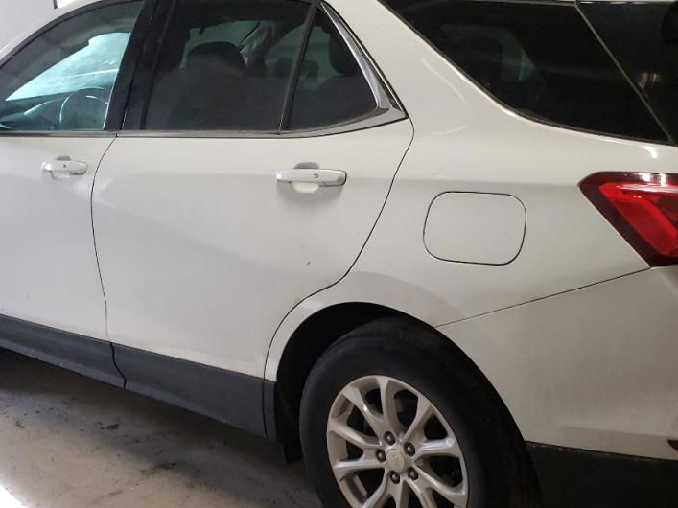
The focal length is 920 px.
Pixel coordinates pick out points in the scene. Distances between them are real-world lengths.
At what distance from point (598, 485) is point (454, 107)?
2.94 feet

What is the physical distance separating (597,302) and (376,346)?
1.93 feet

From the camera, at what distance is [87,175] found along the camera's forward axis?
115 inches

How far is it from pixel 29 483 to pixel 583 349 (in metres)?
2.02

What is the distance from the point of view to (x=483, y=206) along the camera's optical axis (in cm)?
200

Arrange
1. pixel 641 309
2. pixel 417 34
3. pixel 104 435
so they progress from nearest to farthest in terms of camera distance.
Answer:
pixel 641 309 → pixel 417 34 → pixel 104 435

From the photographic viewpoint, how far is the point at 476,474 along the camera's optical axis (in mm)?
2123

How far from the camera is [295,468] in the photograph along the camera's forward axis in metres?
3.06

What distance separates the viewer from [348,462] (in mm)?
2420

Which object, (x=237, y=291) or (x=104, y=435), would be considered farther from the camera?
(x=104, y=435)

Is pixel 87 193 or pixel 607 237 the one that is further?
pixel 87 193

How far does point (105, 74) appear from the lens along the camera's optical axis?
3.07 m

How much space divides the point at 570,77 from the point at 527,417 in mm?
753

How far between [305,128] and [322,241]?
0.32 m

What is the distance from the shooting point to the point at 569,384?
1.94 meters

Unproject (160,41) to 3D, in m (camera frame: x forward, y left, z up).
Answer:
(2.88, 0.55, 0.66)

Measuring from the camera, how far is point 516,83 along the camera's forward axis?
2.05 meters

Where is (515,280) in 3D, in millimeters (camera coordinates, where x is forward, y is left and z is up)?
(1952, -377, -56)

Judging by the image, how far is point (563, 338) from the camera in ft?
6.30

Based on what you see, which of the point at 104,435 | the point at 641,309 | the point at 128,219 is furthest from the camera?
the point at 104,435

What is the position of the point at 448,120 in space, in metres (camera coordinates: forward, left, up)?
(2.11, -0.25, 0.31)

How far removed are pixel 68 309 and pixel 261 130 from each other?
3.50 ft

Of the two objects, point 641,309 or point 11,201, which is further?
point 11,201
